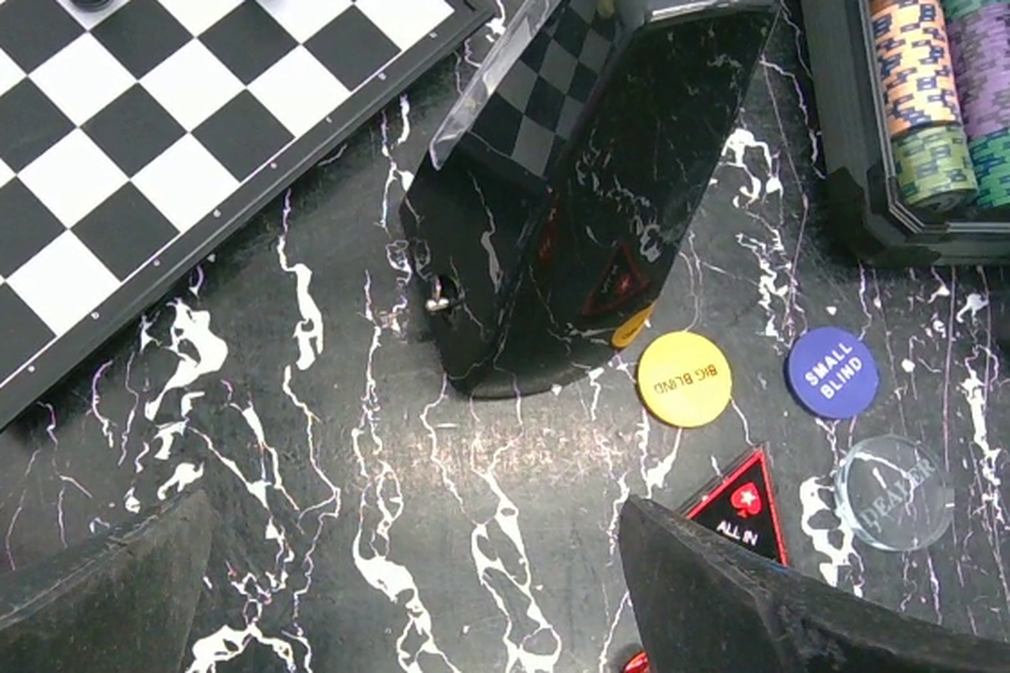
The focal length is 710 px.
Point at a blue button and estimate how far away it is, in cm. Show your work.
Position in the image: (831, 368)
Opposite edges: (798, 338), (867, 407)
Size in pixels = sqrt((867 - 798)^2 + (407 - 338)^2) = 98 px
Actual size: about 4.8 cm
Distance from the camera = focal length * actual size / size in pixels = 710 * 4.8 / 98 = 34.8 cm
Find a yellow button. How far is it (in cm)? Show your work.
Position in the image: (686, 375)
Opposite edges: (648, 345), (718, 415)
Size in pixels = sqrt((718 - 648)^2 + (415 - 345)^2) = 99 px
Actual size: about 4.8 cm
Distance from the camera = focal length * actual size / size in pixels = 710 * 4.8 / 99 = 34.4 cm
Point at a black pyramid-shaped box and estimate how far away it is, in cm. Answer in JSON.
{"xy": [580, 191], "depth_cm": 20.2}
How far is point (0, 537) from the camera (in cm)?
31.0
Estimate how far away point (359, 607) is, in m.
0.318
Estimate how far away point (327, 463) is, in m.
0.328
